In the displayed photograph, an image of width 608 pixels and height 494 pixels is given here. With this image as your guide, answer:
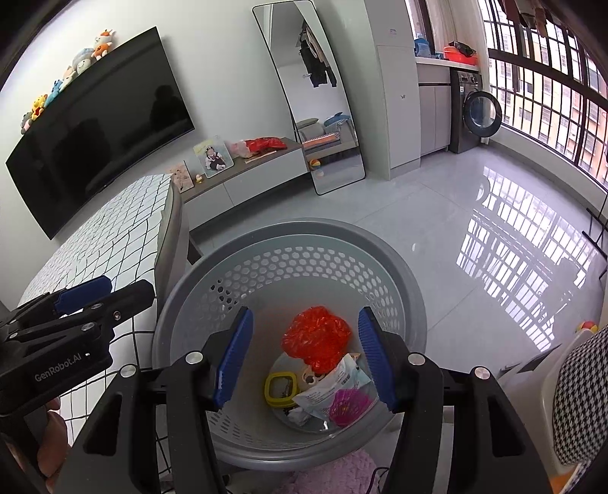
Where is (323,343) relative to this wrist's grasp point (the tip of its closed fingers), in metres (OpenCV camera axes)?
(0.028, 0.098, 0.227)

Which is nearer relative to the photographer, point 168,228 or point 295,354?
point 168,228

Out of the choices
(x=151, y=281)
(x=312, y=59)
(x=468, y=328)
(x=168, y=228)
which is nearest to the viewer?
(x=151, y=281)

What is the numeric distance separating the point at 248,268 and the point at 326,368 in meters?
0.204

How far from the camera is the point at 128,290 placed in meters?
0.113

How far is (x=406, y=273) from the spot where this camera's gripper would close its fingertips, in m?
0.111

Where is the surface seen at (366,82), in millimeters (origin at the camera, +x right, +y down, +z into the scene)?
(385, -1114, 1127)

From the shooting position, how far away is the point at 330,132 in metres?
1.419

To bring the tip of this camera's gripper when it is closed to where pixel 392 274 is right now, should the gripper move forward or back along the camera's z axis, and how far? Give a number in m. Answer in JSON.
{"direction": "forward", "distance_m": 0.078}

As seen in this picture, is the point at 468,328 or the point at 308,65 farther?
the point at 308,65

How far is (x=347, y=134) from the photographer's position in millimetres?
1462

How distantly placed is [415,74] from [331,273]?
5.324 ft

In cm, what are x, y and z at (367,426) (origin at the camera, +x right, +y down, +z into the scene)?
(3.8, 10.3, 11.4)

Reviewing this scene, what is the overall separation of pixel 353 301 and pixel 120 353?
292 mm

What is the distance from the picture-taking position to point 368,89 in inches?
45.87

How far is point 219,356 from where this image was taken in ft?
0.255

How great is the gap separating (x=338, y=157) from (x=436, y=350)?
1.345 metres

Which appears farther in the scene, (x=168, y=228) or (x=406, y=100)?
(x=406, y=100)

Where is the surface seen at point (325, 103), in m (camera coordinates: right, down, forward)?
(0.134, -1.026, 1.286)

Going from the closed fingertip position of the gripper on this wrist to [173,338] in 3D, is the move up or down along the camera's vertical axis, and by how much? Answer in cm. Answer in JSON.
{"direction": "down", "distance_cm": 5.0}

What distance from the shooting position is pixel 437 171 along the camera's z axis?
1.534 m

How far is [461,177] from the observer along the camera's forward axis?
4.702ft

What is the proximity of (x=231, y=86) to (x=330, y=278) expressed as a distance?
1.436 meters

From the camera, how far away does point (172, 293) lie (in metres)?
0.236

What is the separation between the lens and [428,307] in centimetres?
86.6

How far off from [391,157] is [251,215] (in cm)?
107.2

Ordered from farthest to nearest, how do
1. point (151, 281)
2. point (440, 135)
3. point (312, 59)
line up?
point (440, 135) > point (312, 59) > point (151, 281)
